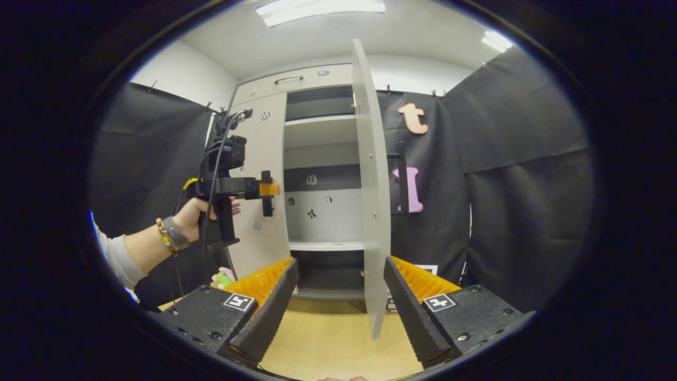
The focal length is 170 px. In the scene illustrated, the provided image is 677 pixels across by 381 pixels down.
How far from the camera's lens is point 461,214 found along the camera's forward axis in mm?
883

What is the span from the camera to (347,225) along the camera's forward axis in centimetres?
76.2

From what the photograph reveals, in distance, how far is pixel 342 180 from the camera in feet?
2.483

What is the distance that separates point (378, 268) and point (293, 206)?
629mm

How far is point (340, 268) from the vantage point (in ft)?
2.503

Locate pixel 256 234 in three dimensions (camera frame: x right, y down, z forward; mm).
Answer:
(-262, 143, 477)

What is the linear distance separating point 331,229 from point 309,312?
1.431 ft

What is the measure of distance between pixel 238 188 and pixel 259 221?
10.41 inches

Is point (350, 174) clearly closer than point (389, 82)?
Yes

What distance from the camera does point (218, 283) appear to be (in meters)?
0.575

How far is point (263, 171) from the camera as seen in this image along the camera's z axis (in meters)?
0.437

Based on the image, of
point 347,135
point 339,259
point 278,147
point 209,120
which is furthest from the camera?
point 209,120

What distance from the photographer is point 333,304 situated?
56.2 centimetres

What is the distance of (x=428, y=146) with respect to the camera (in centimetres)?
92.5

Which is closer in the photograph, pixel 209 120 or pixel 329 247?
pixel 329 247

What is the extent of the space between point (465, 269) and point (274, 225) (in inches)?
50.49

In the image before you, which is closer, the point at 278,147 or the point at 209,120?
the point at 278,147

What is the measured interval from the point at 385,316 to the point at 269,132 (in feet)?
2.692

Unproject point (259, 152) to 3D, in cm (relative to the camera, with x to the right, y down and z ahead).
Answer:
(-25.4, -15.3, 47.9)

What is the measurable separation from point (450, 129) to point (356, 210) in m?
0.929

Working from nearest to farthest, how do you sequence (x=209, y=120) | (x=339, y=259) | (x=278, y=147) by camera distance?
(x=278, y=147), (x=339, y=259), (x=209, y=120)

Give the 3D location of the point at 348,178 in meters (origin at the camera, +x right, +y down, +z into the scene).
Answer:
(0.039, -0.085, 0.754)

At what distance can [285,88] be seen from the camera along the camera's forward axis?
0.479 meters
